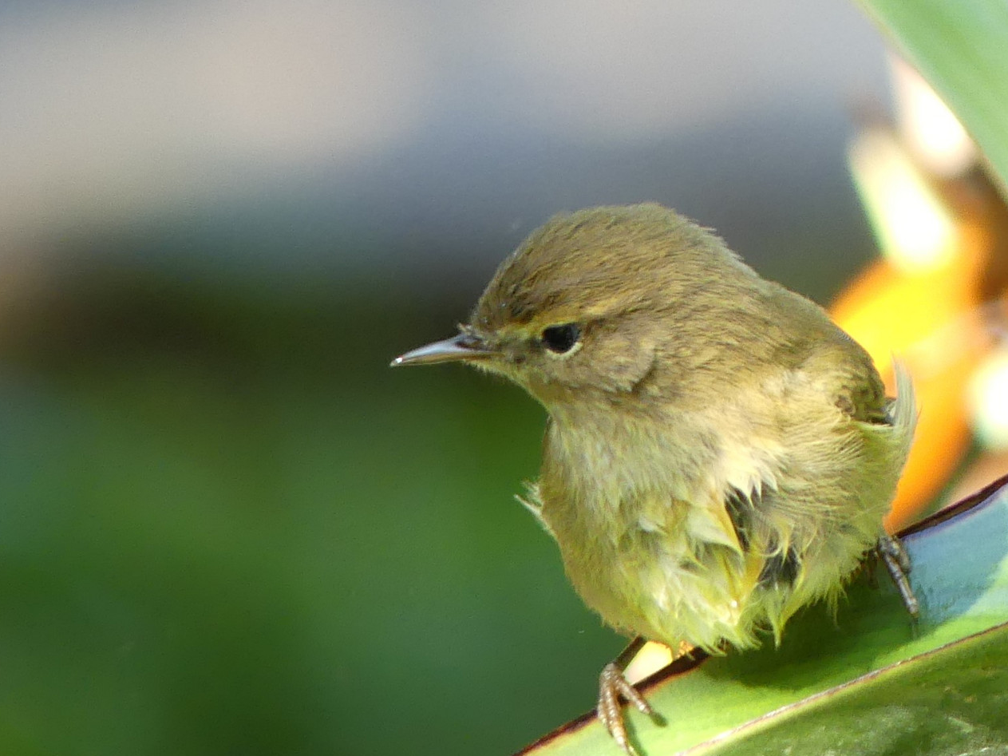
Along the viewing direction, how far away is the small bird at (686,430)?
22.7 centimeters

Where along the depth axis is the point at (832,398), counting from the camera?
23.3 centimeters

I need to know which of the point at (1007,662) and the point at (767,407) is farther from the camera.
the point at (767,407)

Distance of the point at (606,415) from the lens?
23.3 centimeters

